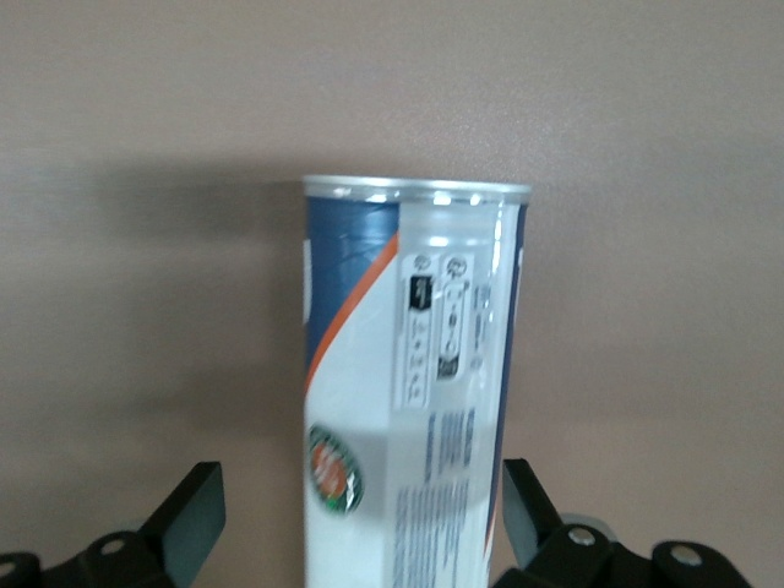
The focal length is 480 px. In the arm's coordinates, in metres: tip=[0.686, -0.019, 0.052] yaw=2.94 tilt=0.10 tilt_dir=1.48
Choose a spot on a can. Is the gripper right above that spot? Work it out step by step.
Can: pixel (410, 368)
Where the gripper would land: (363, 468)
Offset right in the image ≈ 0.016 m
Offset up in the image ≈ 0.042 m
Image right, in the arm's axes = (cos(yaw), sin(yaw)) = (cos(2.94), sin(2.94)) = (-0.980, 0.200)
Image up, in the arm's axes = (-sin(yaw), cos(yaw)) = (-0.200, -0.980)
Move = offset right × image right + offset up × image up = 0.016 × (-0.980, 0.200) + 0.042 × (-0.200, -0.980) = (-0.024, -0.038) m
Target = tip + move = (0.686, -0.019) + (-0.024, -0.038) = (0.662, -0.057) m
Distance to move = √((-0.024)² + (-0.038)²) = 0.045 m
Lined up (within 0.02 m)? 0.045 ≥ 0.02, so no
